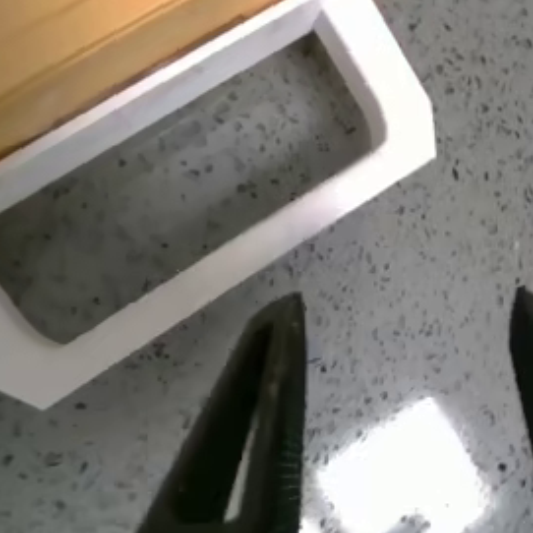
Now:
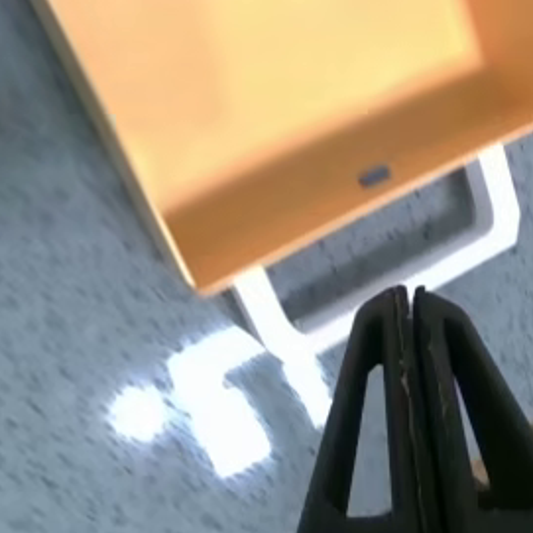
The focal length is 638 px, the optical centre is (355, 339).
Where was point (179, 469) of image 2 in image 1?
out of view
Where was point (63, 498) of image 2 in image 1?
out of view
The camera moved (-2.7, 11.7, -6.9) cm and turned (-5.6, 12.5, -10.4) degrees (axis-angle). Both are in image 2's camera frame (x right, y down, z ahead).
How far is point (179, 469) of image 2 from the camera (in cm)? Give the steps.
In image 1: out of view, so can't triangulate
Depth ≈ 30.9 cm
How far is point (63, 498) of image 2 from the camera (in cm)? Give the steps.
In image 1: out of view, so can't triangulate
Depth ≈ 28.9 cm
